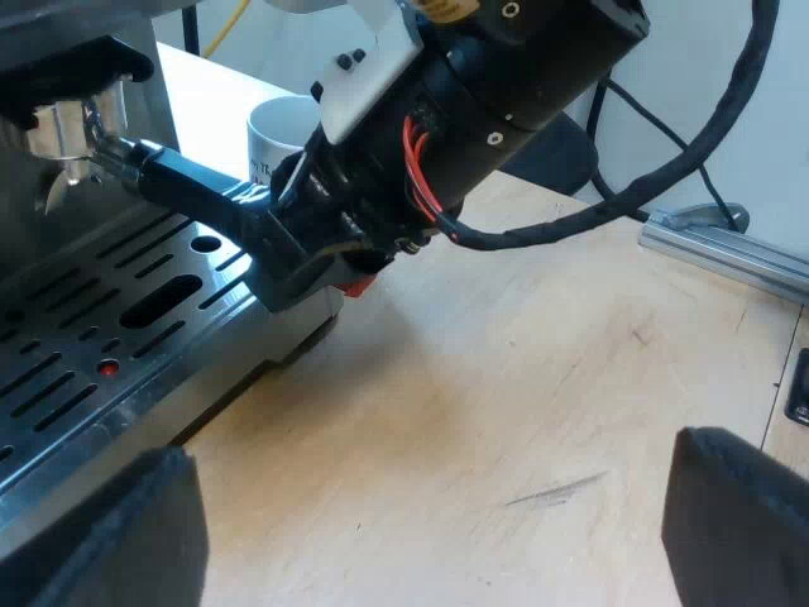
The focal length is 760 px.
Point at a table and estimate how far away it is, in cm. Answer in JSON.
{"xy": [531, 380], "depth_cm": 50.3}
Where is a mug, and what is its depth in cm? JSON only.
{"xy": [278, 127], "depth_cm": 56.5}
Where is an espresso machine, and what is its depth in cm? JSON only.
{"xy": [76, 63], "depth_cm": 34.6}
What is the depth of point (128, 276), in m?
0.449
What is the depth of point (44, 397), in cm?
37.6
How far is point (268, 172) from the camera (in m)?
0.528
